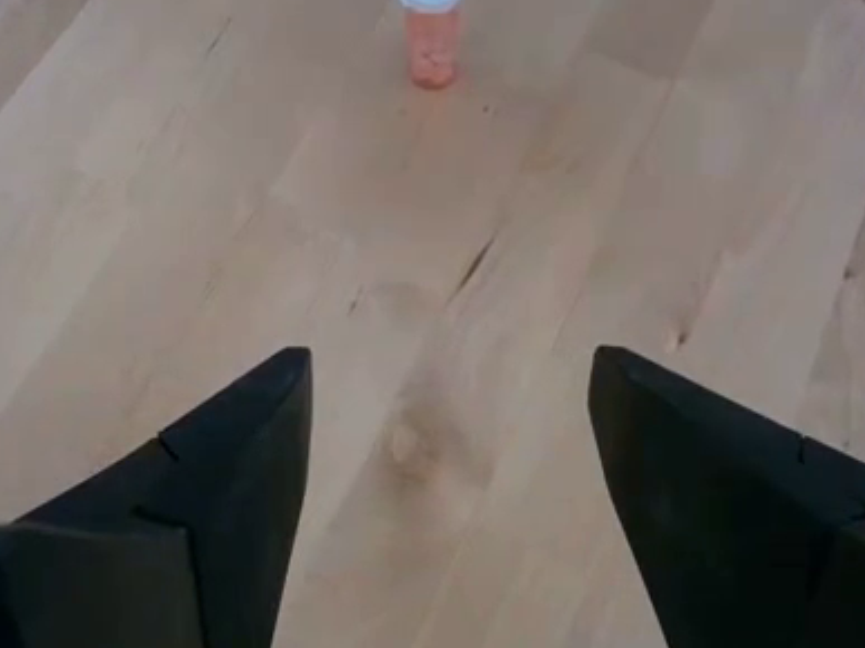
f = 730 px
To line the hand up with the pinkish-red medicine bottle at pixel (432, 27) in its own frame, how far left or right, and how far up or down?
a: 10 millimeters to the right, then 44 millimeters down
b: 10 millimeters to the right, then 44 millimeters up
b
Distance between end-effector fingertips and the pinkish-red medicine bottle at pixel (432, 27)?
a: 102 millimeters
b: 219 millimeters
b
